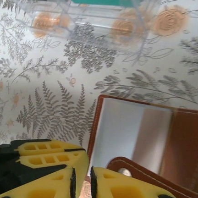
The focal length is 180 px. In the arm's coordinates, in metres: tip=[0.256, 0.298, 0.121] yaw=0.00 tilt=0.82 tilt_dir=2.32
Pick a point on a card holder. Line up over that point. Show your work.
Card holder: pixel (183, 135)
Spot straight below the gripper: (145, 152)
Error right in the image: about 0.034 m
Error up in the image: about 0.017 m
Image right, in the arm's axes = (cos(yaw), sin(yaw)) = (cos(0.00), sin(0.00)) = (1.000, 0.000)
Image up, in the arm's axes = (-sin(yaw), cos(yaw)) = (0.000, 1.000)
Move = error right * image right + error up * image up = 0.034 * (1.000, 0.000) + 0.017 * (0.000, 1.000) = (0.034, 0.017) m
New position = tip + move = (0.256, 0.298) + (0.034, 0.017) = (0.290, 0.315) m
Length of the move = sqrt(0.034^2 + 0.017^2) = 0.038 m
Already lined up (within 0.02 m)? 0.038 >= 0.02, so no
